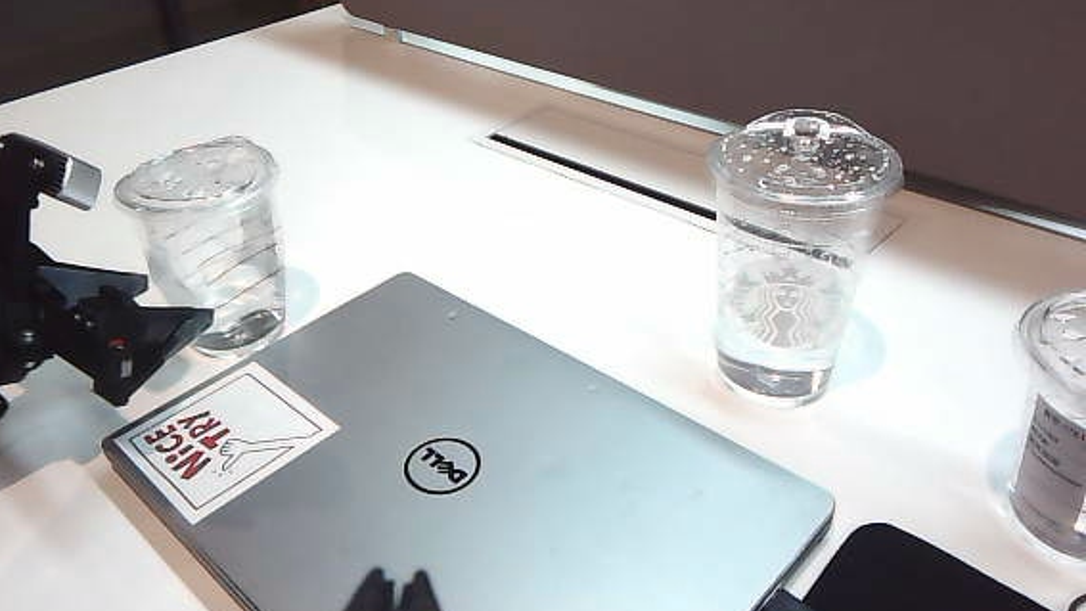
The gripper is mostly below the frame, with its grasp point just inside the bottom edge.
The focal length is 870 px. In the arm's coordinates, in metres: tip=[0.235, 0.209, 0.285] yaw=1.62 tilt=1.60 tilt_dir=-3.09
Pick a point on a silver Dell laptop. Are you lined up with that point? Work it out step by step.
Silver Dell laptop: pixel (602, 541)
Going straight down, the gripper lands: below the image
Gap right in the image ≈ 0.050 m
Gap up in the image ≈ 0.227 m
Image right, in the arm's axes = (cos(yaw), sin(yaw)) = (cos(1.62), sin(1.62)) = (-0.049, 0.999)
Image up, in the arm's axes = (-sin(yaw), cos(yaw)) = (-0.999, -0.049)
Move = gap right * image right + gap up * image up = 0.050 * (-0.049, 0.999) + 0.227 * (-0.999, -0.049) = (-0.229, 0.039) m
Goal = tip + move = (0.235, 0.209) + (-0.229, 0.039) = (0.006, 0.248) m
Distance to move = sqrt((-0.229)^2 + 0.039^2) = 0.232 m
Lined up (within 0.02 m)? 0.232 >= 0.02, so no
